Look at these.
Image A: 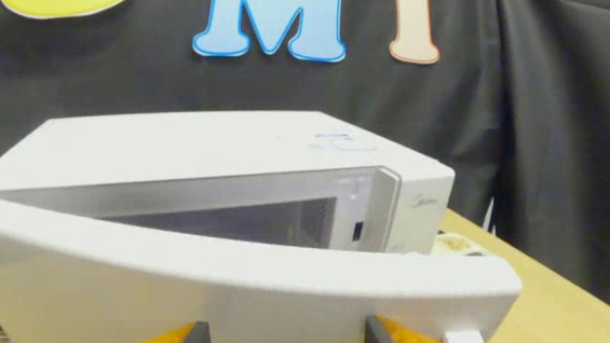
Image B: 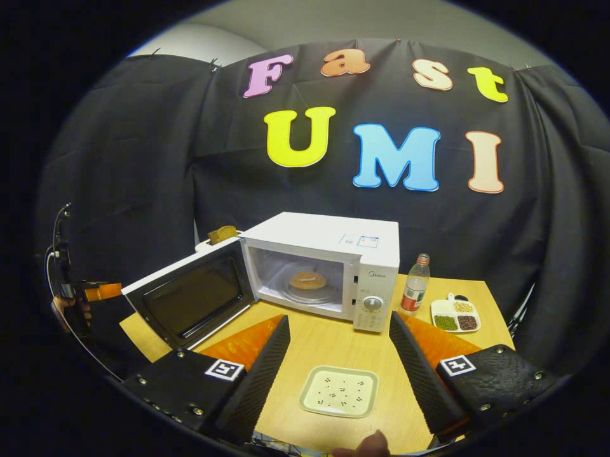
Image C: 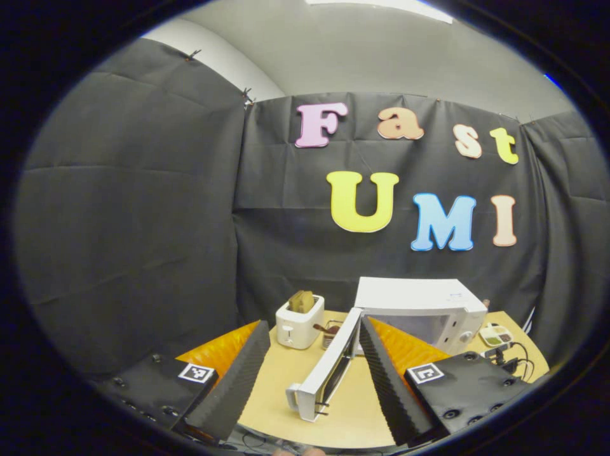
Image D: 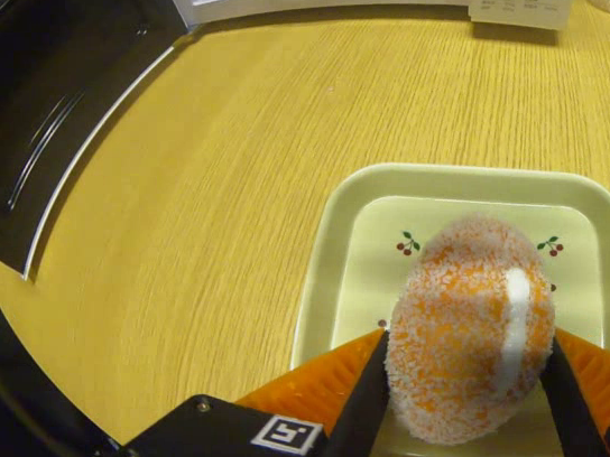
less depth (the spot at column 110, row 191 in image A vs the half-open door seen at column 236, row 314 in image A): The half-open door seen at column 236, row 314 in image A.
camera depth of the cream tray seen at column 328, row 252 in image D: 17 cm.
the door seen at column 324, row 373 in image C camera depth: 29 cm.
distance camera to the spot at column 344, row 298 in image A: 13 cm.
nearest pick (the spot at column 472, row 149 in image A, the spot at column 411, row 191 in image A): The spot at column 411, row 191 in image A.
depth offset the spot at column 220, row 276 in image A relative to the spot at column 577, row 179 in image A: -68 cm.
